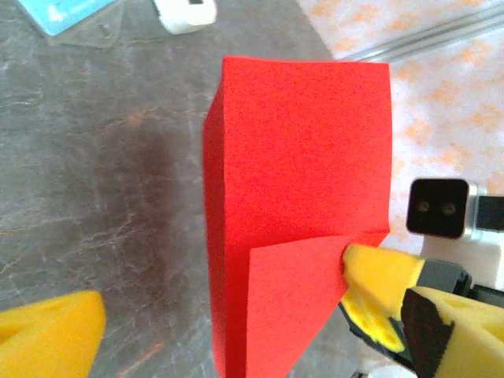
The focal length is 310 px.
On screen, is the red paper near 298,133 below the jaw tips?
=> No.
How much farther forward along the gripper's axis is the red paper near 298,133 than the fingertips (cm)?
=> The approach depth from the fingertips to the red paper near 298,133 is about 8.7 cm.
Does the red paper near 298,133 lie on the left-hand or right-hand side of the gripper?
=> To reach the red paper near 298,133, the hand has to go right.
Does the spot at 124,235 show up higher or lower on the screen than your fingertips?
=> In the image, the spot at 124,235 appears higher than the fingertips.
